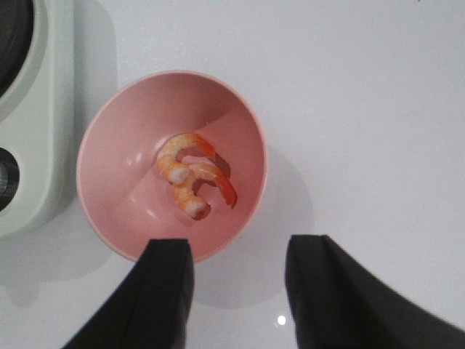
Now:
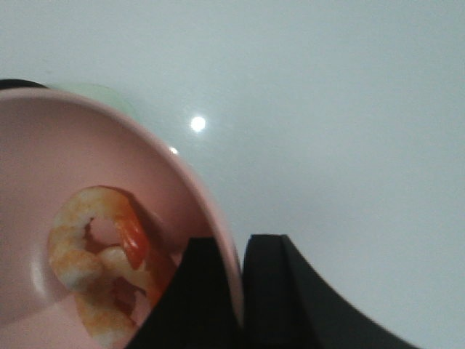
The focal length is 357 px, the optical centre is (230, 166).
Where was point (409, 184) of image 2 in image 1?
out of view
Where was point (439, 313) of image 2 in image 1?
[328, 73]
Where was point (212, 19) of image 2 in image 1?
out of view
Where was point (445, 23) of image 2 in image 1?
out of view
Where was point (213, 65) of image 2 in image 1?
out of view
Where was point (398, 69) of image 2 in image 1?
out of view
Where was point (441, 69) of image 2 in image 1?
out of view
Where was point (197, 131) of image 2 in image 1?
out of view
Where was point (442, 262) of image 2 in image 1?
[328, 36]
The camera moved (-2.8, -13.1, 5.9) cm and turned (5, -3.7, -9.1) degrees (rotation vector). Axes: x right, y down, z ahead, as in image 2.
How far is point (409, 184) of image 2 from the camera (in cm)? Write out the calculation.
Match in image 1: out of view, so can't triangulate
Depth ≈ 26.4 cm
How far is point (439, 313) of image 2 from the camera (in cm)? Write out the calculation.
Match in image 1: (328, 73)
Lens distortion: small
With the camera's turn undone = (328, 73) rotated by (-5, 3.7, 9.1) degrees = (362, 122)
Parallax in y = 122 - 313 = -191 px
Pixels from centre = 122 - 166 = -44 px
Depth = (focal length * move down - pixels from centre * move ahead) / parallax = (357 * (-13.1) - (-44) * 5.9) / (-191) = (-4676.7 - (-259.6)) / (-191) = -4417.1 / (-191) = 23.1 cm
